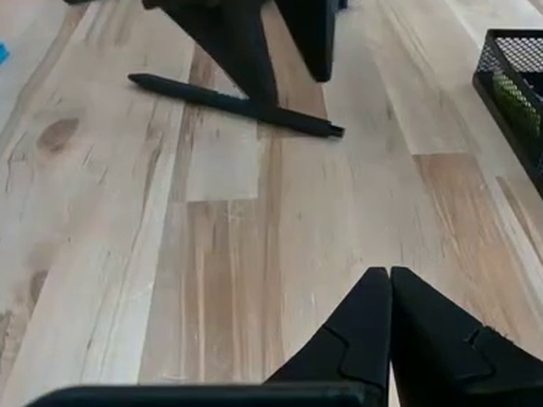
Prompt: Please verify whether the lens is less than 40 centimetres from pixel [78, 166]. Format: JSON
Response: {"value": true}

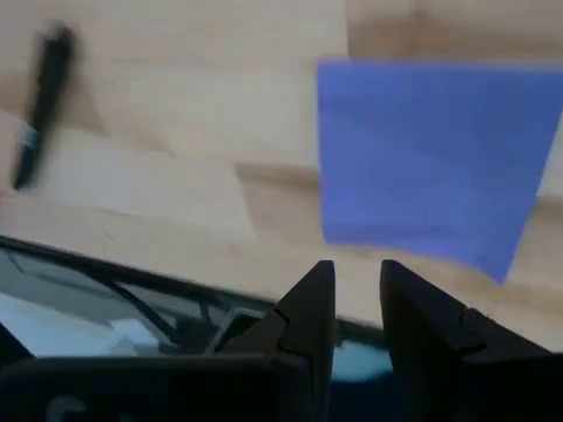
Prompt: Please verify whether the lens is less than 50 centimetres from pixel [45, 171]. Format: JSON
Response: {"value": true}

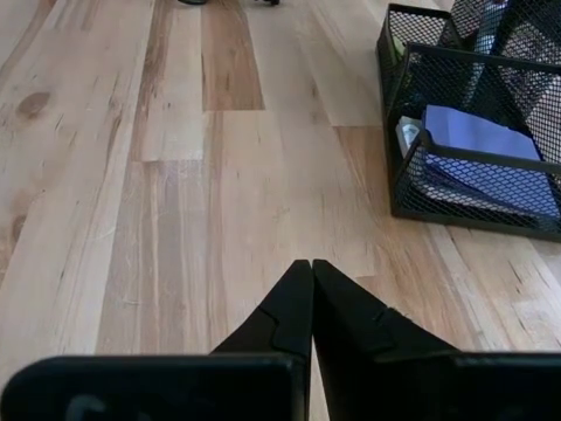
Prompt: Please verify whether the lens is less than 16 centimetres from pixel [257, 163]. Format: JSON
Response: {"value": false}

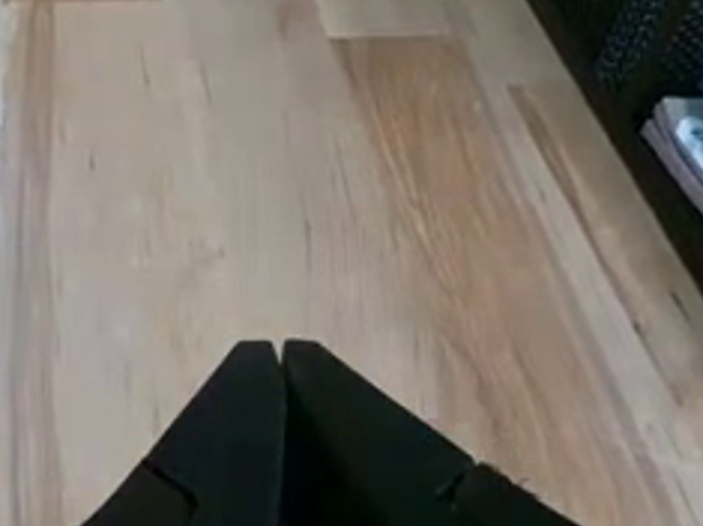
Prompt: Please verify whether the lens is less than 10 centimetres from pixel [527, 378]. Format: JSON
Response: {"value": false}

